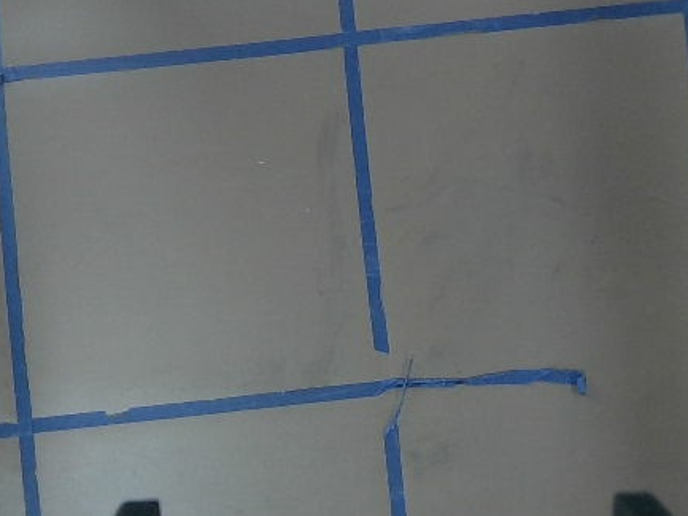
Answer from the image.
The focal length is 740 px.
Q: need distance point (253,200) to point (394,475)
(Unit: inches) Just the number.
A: 8.3
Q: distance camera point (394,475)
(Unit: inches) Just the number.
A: 19.9
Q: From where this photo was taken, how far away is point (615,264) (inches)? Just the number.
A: 20.0
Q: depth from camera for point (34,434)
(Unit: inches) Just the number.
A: 19.5
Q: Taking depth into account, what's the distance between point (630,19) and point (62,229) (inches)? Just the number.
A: 16.3
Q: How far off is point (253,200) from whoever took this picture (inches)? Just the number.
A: 19.7
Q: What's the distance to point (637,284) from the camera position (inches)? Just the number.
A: 20.1
